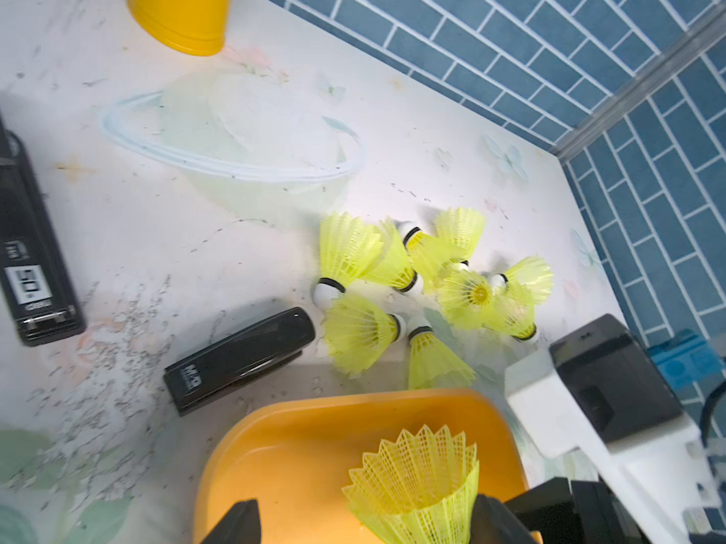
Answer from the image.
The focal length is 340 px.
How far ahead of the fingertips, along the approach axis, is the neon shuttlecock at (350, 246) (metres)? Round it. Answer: Depth-wise, along the approach, the neon shuttlecock at (350, 246) lies in front of the fingers by 0.24 meters.
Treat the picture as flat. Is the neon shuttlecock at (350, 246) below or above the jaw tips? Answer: In the picture, the neon shuttlecock at (350, 246) is above the jaw tips.
